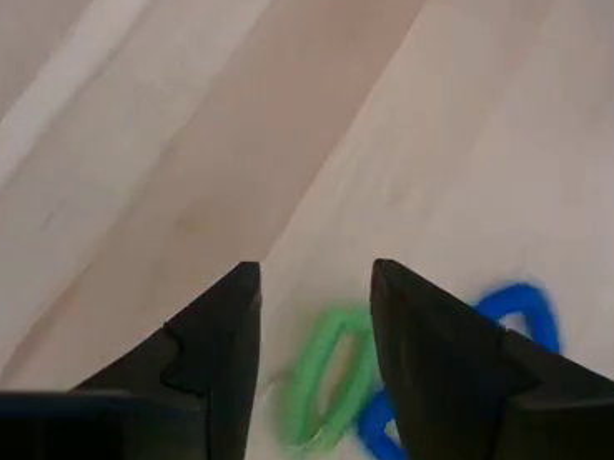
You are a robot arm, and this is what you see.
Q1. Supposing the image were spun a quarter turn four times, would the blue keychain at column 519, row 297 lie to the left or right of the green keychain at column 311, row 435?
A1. right

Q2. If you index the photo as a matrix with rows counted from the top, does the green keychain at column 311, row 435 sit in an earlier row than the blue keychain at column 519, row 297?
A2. no

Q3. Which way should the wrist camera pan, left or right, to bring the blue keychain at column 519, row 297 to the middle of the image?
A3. right

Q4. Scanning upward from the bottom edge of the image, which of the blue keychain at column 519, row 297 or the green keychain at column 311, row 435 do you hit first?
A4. the green keychain

